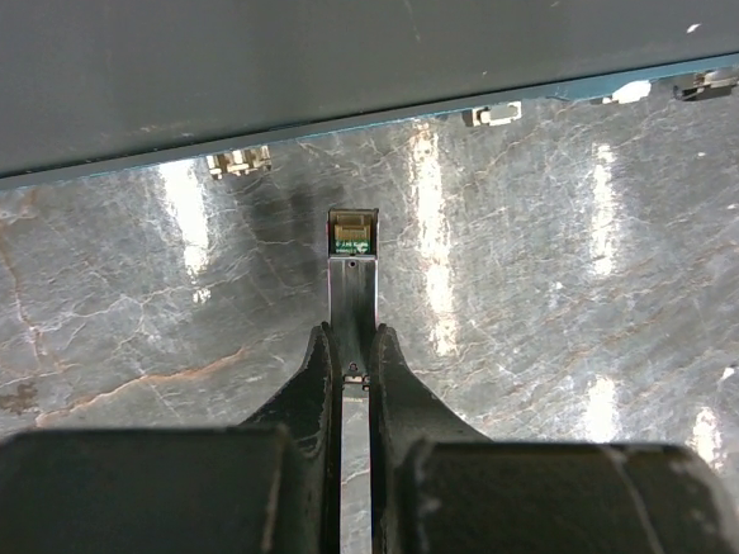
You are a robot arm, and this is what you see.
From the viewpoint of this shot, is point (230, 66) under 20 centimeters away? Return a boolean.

true

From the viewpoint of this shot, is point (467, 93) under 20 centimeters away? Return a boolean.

true

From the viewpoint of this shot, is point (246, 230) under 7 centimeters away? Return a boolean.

false

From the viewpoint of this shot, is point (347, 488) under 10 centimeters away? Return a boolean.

true

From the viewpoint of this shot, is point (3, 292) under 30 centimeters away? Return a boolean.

true

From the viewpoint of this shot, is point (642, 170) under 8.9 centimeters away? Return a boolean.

false

